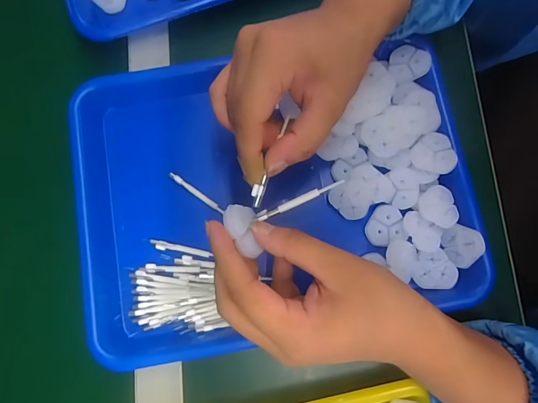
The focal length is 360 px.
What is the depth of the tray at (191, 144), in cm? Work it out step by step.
Opposite edges: (81, 260), (491, 263)
Real size ≈ 36.5 cm
Apparent size = sqrt((491 - 81)^2 + (263 - 260)^2) = 410 px
Depth = focal length * real size / apparent size = 360 * 36.5 / 410 = 32.0 cm
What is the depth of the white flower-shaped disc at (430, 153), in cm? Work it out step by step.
Opposite edges: (409, 154), (456, 154)
Real size ≈ 4.0 cm
Apparent size = 456 - 409 = 47 px
Depth = focal length * real size / apparent size = 360 * 4.0 / 47 = 30.6 cm
